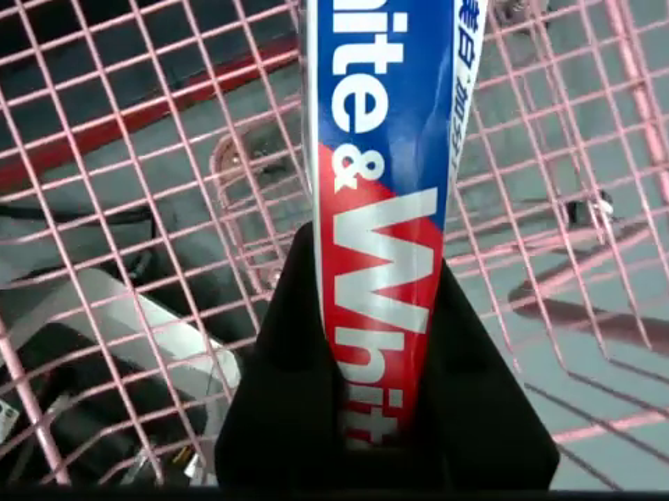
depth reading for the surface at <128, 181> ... 82.0 centimeters
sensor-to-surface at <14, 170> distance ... 77.8 centimeters
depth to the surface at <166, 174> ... 81.9 centimeters
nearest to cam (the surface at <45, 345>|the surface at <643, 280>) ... The surface at <45, 345>
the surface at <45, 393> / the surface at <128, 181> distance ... 38.0 centimeters
